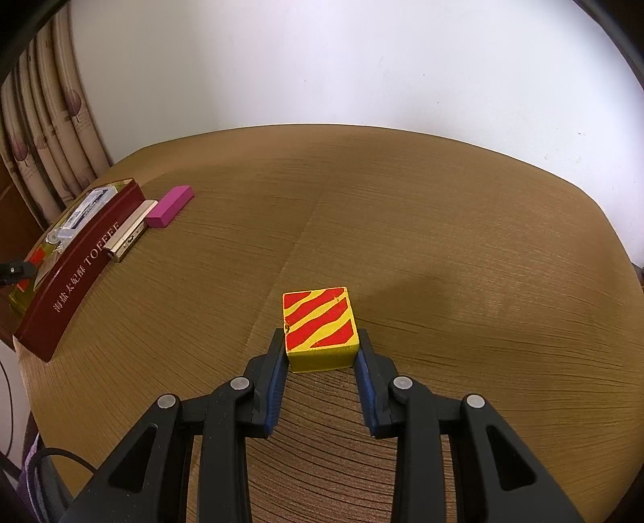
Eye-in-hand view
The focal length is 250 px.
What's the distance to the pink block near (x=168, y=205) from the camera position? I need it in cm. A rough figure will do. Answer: 24 cm
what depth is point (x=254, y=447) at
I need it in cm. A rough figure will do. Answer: 11 cm
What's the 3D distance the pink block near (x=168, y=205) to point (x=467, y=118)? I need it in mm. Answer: 483 mm
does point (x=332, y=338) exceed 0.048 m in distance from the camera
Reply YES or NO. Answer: YES
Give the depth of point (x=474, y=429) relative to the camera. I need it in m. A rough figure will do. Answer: 0.05 m
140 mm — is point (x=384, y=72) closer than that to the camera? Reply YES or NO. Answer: NO
